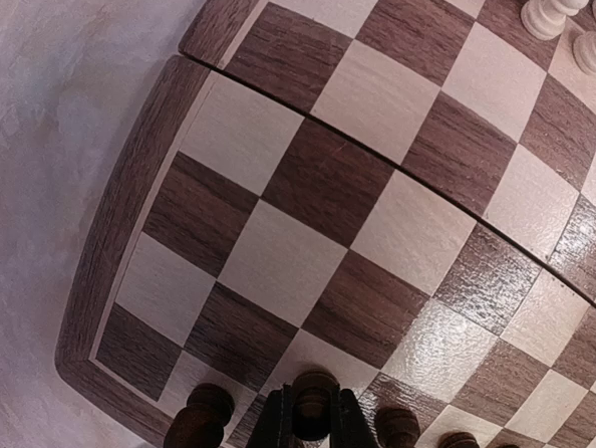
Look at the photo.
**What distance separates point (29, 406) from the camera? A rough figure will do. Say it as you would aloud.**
sixteen centimetres

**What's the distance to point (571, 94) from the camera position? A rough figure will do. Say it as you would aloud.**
nine centimetres

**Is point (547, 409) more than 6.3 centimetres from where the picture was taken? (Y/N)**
Y

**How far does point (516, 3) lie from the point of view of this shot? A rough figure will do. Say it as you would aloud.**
nine centimetres

